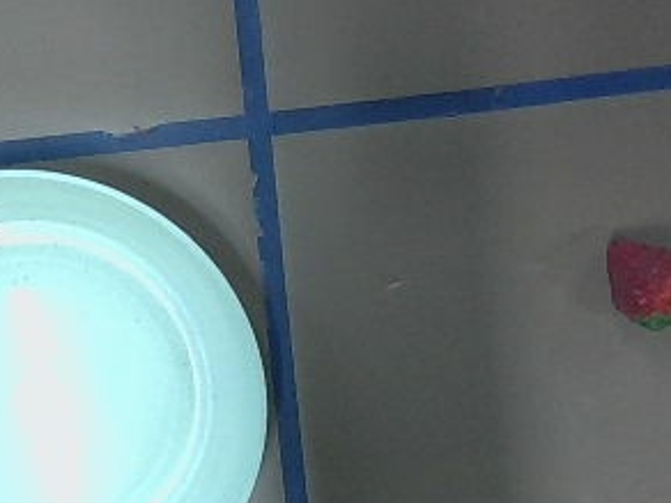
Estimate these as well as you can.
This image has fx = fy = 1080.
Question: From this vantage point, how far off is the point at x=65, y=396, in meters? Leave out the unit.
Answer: 0.449

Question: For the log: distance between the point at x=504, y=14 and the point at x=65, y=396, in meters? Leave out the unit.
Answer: 0.241

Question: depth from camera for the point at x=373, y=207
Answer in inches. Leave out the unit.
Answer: 17.9

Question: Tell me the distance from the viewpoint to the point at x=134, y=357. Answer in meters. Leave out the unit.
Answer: 0.448

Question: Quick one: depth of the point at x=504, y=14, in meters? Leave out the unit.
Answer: 0.449

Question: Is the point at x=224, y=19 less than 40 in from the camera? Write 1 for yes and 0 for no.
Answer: 1

